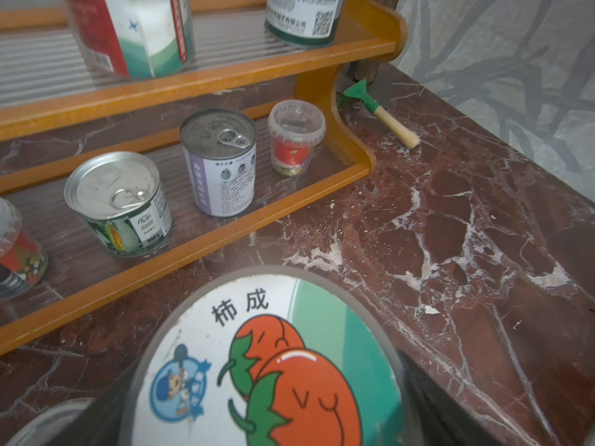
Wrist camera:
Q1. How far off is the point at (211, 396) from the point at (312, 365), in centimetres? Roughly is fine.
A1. 3 cm

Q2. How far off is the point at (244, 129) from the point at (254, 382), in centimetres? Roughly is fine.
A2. 22 cm

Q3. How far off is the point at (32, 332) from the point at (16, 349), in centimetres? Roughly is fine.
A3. 4 cm

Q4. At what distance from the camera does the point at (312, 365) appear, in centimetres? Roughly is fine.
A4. The point at (312, 365) sits about 8 cm away.

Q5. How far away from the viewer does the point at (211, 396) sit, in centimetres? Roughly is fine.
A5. The depth is 7 cm.

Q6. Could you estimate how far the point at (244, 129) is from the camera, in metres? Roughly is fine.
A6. 0.25 m.

